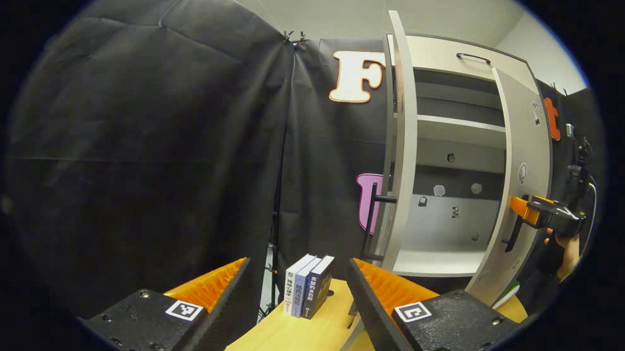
In three-dimensional space, how far apart are pixel 391,84 and the cabinet at 454,157?
approx. 40.4 cm

What's the z-distance of the cabinet at 454,157 from the camera?
approx. 59.8 cm

Looking at this photo, what's the depth of pixel 321,157?
approx. 83.6 cm

What's the camera's distance to pixel 191,113?
approx. 40.9 cm

